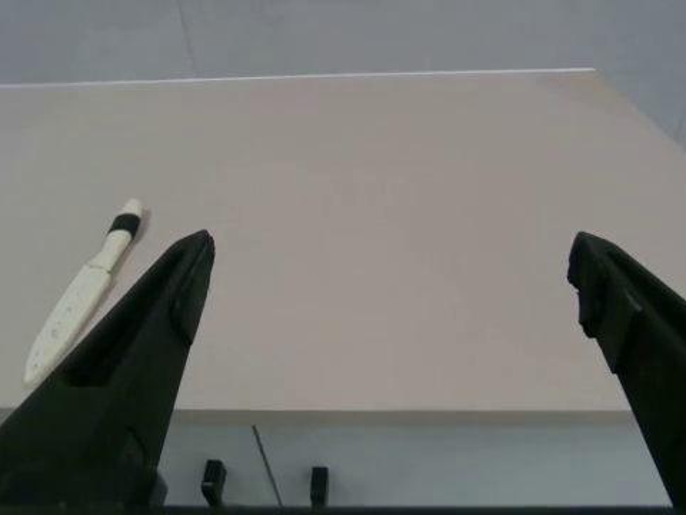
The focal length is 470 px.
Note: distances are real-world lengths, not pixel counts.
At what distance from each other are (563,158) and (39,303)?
51.7 cm

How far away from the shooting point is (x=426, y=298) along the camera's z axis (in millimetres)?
354

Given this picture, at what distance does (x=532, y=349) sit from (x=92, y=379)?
0.961 ft

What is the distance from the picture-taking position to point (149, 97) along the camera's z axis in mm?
680

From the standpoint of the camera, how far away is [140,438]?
0.265 feet

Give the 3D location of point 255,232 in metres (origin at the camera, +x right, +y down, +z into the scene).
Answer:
(-0.080, -0.022, 0.425)

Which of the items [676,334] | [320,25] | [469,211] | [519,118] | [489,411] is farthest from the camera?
[320,25]

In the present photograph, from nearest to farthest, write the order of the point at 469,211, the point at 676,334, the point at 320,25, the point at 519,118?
the point at 676,334 → the point at 469,211 → the point at 519,118 → the point at 320,25

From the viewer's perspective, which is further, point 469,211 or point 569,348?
point 469,211

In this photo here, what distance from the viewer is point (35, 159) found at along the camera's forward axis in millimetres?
559

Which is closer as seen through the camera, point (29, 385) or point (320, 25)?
point (29, 385)

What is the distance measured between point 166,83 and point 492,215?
0.549m

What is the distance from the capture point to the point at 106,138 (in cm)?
58.9

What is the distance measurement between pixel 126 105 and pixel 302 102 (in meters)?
0.252

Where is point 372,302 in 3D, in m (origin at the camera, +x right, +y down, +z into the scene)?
(0.022, 0.034, 0.354)

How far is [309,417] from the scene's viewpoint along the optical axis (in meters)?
0.292

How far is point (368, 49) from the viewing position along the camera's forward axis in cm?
72.4

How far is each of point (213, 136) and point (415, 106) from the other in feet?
0.856

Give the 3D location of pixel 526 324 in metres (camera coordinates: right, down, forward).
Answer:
(0.132, 0.048, 0.330)

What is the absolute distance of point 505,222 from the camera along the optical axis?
0.418m

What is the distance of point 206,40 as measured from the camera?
728mm

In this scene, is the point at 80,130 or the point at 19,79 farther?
the point at 19,79

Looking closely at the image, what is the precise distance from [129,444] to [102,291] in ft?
1.077
